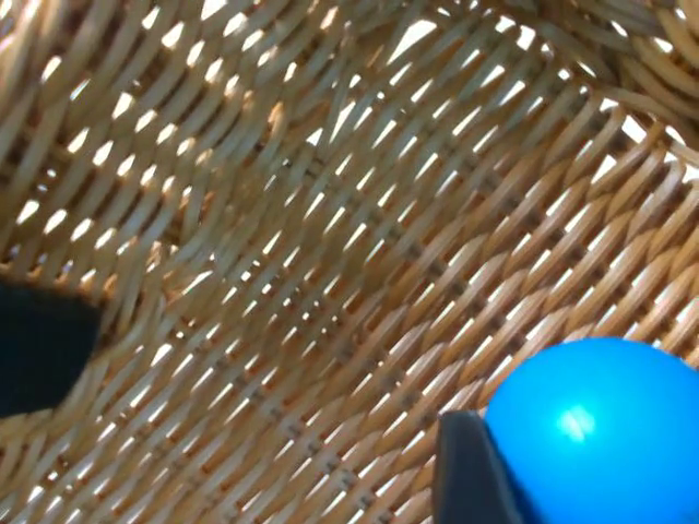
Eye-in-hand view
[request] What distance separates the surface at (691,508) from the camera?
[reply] 9.7 centimetres, roughly.
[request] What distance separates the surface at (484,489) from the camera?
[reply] 8.8 centimetres, roughly.
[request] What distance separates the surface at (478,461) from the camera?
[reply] 9.6 centimetres, roughly.
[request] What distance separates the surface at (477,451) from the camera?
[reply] 9.9 centimetres, roughly.
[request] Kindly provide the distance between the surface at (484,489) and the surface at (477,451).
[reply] Around 1.1 centimetres.
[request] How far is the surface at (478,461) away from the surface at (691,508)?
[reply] ~3.2 centimetres
